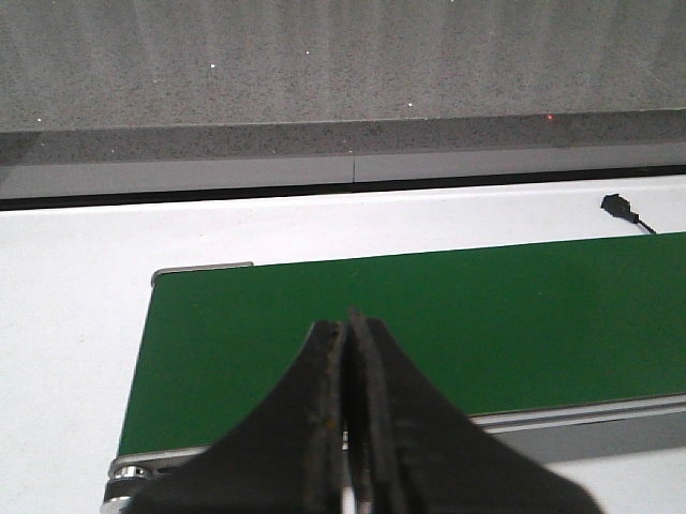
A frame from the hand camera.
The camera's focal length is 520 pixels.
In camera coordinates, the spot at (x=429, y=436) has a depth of 7.1 cm.
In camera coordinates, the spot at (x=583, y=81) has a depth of 62.8 cm.
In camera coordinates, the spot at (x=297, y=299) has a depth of 39.6 cm.
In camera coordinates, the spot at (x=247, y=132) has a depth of 55.2 cm.
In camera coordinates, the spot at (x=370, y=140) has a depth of 57.5 cm.
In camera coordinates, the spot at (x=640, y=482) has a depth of 36.0 cm.
